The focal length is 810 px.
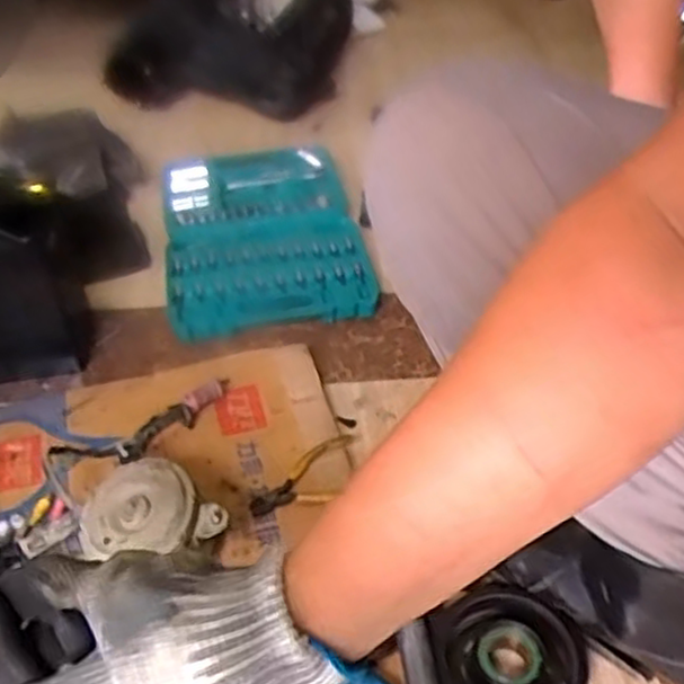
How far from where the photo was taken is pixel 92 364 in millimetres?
907

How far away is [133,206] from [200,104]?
329 mm

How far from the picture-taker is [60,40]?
178.4 cm

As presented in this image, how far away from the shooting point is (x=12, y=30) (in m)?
1.672

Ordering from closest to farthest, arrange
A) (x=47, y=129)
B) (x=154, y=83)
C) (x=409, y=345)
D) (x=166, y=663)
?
(x=166, y=663) < (x=409, y=345) < (x=47, y=129) < (x=154, y=83)

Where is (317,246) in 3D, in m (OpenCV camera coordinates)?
(-0.033, -0.125, 1.060)

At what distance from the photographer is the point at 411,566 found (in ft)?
1.035

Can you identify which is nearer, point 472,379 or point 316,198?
point 472,379

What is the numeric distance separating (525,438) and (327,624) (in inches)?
4.03

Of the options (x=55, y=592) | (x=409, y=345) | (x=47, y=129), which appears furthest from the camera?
(x=47, y=129)

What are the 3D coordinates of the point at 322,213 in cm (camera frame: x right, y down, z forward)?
(-2.6, -17.5, 110.3)

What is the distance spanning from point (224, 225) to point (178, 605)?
0.795m

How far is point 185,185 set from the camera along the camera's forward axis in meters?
1.142

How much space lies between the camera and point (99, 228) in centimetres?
100.1

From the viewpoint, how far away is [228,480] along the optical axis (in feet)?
2.533

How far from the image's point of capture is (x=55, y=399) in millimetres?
846

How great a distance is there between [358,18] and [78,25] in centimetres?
60.8

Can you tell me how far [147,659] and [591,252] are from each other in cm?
22.5

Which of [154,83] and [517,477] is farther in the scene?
[154,83]

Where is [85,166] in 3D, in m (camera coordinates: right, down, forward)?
(-0.361, -0.247, 1.129)

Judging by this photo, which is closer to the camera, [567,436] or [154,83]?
[567,436]

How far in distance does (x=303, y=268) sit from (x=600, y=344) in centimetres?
73.2

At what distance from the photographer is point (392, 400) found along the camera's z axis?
34.29 inches
